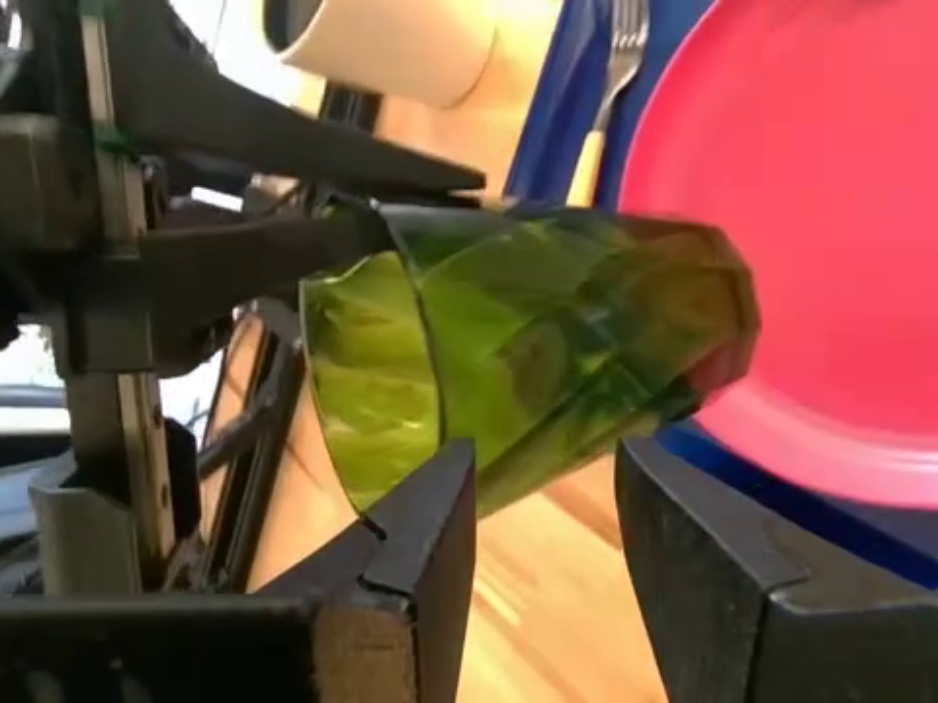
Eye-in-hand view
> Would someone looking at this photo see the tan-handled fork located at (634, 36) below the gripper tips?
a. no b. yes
a. no
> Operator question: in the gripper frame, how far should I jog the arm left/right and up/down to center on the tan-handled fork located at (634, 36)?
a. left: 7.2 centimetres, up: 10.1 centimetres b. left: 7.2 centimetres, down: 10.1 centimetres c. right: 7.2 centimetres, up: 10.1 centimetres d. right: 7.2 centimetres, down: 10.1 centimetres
c. right: 7.2 centimetres, up: 10.1 centimetres
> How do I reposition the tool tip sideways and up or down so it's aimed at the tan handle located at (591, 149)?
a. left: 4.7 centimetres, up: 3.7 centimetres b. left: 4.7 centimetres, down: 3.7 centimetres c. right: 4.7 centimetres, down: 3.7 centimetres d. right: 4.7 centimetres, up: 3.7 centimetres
d. right: 4.7 centimetres, up: 3.7 centimetres
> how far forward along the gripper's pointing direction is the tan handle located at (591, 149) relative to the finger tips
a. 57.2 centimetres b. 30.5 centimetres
b. 30.5 centimetres
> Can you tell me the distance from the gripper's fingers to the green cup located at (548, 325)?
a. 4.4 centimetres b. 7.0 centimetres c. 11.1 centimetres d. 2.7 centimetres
a. 4.4 centimetres
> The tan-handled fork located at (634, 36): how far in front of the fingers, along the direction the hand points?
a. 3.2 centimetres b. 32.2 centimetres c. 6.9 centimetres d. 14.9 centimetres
b. 32.2 centimetres
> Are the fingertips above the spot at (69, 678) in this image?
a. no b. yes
b. yes
